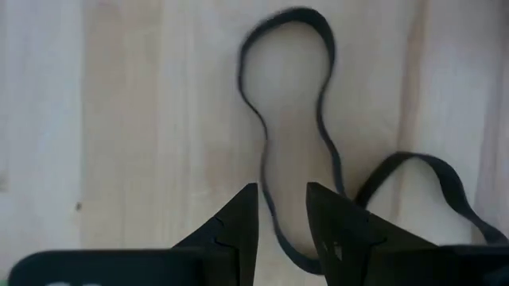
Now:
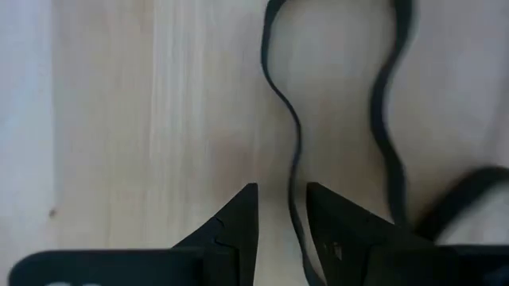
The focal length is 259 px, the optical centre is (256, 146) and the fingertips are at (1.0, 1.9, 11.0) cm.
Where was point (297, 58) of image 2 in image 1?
[264, 83]
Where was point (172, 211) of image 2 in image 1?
[176, 200]
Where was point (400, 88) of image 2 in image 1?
[334, 100]
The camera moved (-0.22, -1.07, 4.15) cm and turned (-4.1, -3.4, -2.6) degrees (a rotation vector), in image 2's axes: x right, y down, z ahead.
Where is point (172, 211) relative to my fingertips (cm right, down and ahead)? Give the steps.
Same point in image 1: (176, 200)
Lens distortion: small
With the camera's turn undone = (176, 200) rotated by (4.1, 3.4, 2.6) degrees = (192, 177)
Shift in y = 177 - 211 = -34 px
Pixels from centre = 177 - 146 = 31 px
Depth = (focal length * move down - pixels from centre * move ahead) / shift = (259 * (-1.07) - 31 * 4.15) / (-34) = (-277.13 - 128.65) / (-34) = -405.78 / (-34) = 11.9 cm
Right of the camera = (x - centre x) * depth / focal length = (172 - 256) * 11.9 / 259 = -3.9 cm
Down from the camera = (y - centre y) * depth / focal length = (211 - 146) * 11.9 / 259 = 3.0 cm
From the fingertips = (right, down, depth) - fingertips = (-3.9, 3.0, 11.9) - (1.0, 1.9, 11.0) = (-4.9, 1.1, 0.9) cm
Between the fingers? maybe
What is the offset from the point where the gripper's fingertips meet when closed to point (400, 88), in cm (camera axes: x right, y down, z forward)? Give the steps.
Same point in image 1: (334, 100)
Lens distortion: small
With the camera's turn undone = (334, 100) rotated by (4.1, 3.4, 2.6) degrees = (355, 84)
Shift in x = 355 - 400 = -45 px
Pixels from centre = 355 - 256 = 99 px
Depth = (focal length * move right - pixels from centre * move ahead) / shift = (259 * (-0.22) - 99 * 4.15) / (-45) = (-56.98 - 410.85) / (-45) = -467.83 / (-45) = 10.4 cm
Right of the camera = (x - centre x) * depth / focal length = (400 - 256) * 10.4 / 259 = 5.8 cm
Down from the camera = (y - centre y) * depth / focal length = (88 - 146) * 10.4 / 259 = -2.3 cm
From the fingertips = (right, down, depth) - fingertips = (5.8, -2.3, 10.4) - (1.0, 1.9, 11.0) = (4.8, -4.2, -0.6) cm
Between the fingers? no
